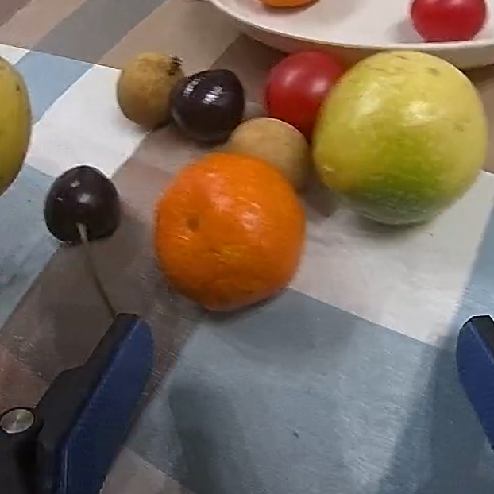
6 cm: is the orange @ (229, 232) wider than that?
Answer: no
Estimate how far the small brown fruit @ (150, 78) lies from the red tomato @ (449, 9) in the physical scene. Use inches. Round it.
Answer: about 5 in
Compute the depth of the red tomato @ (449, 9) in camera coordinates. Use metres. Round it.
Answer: about 0.19 m
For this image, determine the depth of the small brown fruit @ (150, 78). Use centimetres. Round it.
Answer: about 19 cm
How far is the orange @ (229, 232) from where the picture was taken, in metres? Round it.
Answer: about 0.13 m
